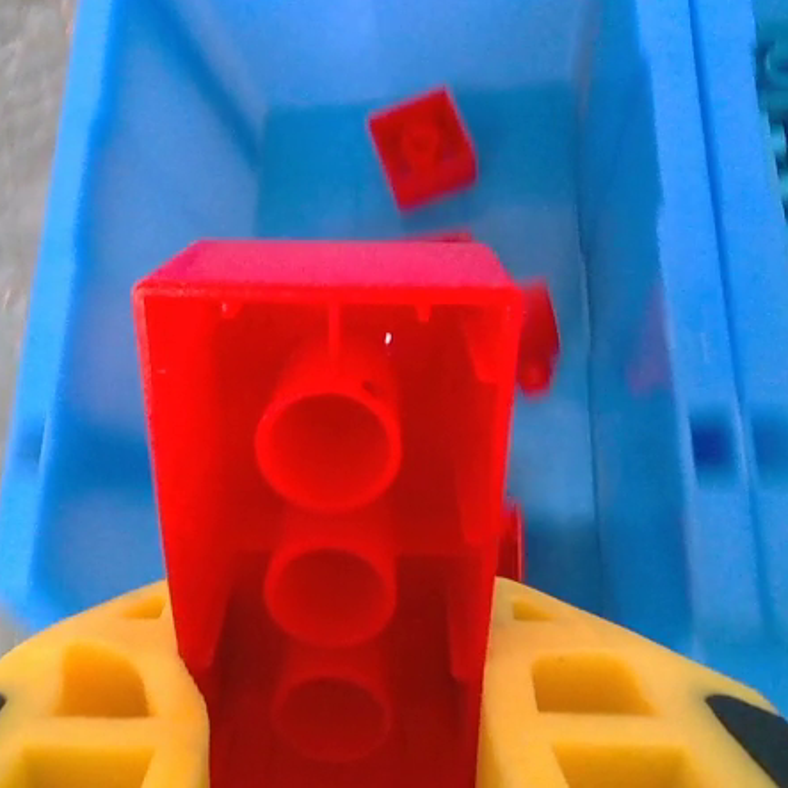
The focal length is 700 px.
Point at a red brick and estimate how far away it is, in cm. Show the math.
Position in the image: (335, 522)
Opposite edges: (159, 514), (500, 514)
Size in the image = 500 − 159 = 341 px
True size ≈ 3.0 cm
Depth = focal length × true size / size in the image = 700 × 3.0 / 341 = 6.2 cm
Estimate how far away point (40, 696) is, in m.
0.062
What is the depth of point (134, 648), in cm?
7.1
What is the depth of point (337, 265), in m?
0.062
